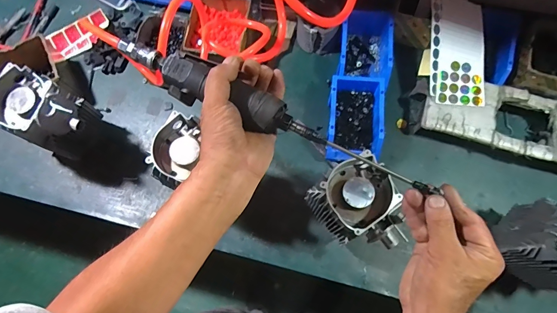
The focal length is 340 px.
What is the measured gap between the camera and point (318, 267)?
705 millimetres

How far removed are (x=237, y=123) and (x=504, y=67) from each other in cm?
70.9

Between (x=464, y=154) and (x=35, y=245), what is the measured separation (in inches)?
65.46

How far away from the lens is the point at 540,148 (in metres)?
0.71

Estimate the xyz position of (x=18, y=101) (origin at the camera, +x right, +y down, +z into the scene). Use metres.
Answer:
(-0.485, -0.102, 0.631)

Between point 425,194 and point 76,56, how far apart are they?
886 millimetres

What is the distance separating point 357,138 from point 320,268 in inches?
11.66

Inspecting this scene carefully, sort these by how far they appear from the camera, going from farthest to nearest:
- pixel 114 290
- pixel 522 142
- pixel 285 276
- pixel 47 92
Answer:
pixel 285 276 > pixel 522 142 > pixel 47 92 > pixel 114 290

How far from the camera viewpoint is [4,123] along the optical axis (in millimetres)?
617

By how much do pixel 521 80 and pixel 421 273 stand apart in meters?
0.64

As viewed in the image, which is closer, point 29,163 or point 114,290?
point 114,290

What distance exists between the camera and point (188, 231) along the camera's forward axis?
33.4 centimetres

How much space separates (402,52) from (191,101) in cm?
66.0

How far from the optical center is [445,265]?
32.6 centimetres

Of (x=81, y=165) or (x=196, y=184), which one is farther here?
(x=81, y=165)

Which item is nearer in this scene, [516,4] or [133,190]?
[133,190]

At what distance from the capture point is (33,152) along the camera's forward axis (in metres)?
0.79

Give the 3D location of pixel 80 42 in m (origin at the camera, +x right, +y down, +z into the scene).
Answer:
(-0.504, -0.288, 0.866)

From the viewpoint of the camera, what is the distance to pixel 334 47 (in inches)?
33.72

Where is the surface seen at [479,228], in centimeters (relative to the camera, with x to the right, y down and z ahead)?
(20.4, 7.4, 34.4)

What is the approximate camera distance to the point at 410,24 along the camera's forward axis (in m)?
0.78

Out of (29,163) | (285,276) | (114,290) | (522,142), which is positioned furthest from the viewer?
(285,276)

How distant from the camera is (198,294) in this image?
1311 millimetres
